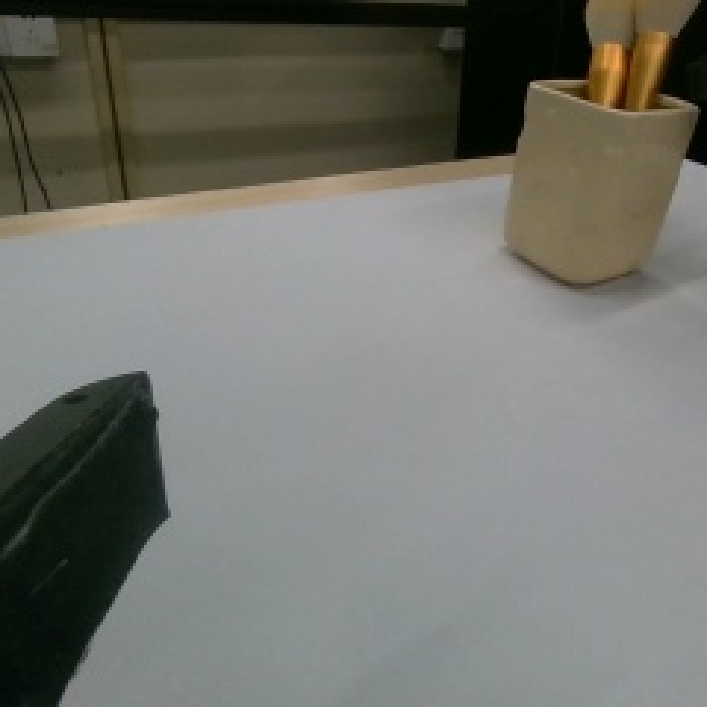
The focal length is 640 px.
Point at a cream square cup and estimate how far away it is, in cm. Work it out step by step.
Location: (599, 154)
Edge pixels: (576, 285), (611, 111)
Span in pixels = sqrt((611 - 576)**2 + (285 - 111)**2) = 177 px
Actual span ~ 10.3 cm
Distance = focal length * actual span / span in pixels = 640 * 10.3 / 177 = 37.2 cm
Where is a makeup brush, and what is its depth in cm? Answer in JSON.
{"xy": [664, 30], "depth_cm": 36.6}
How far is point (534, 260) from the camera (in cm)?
41.5
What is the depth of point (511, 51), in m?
1.32
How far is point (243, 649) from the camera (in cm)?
18.4
